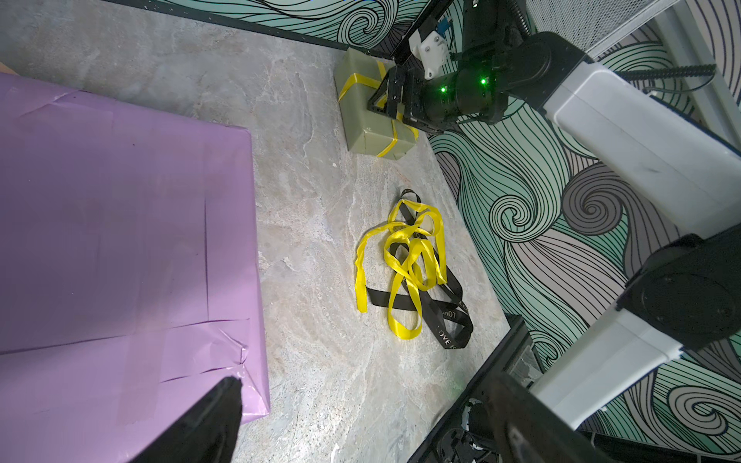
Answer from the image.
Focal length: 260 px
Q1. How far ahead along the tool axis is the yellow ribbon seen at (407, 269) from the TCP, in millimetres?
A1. 337 mm.

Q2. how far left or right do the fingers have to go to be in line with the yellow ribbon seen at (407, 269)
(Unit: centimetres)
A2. About 7.7 cm right.

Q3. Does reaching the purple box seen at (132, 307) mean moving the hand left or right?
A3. Going by the photo, left.

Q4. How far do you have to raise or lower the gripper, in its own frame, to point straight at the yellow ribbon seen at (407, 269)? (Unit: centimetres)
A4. The gripper's vertical error to the yellow ribbon seen at (407, 269), expressed in its own frame, is 17.7 cm down.

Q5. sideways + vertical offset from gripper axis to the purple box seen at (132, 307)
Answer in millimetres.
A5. The sideways and vertical offset from the gripper's axis to the purple box seen at (132, 307) is 151 mm left and 27 mm down.

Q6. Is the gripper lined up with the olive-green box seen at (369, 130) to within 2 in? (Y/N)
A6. Y

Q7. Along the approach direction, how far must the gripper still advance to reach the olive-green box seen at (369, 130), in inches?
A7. The olive-green box seen at (369, 130) is 16.8 in ahead.

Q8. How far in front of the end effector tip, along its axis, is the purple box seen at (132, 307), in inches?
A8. 2.7 in more.

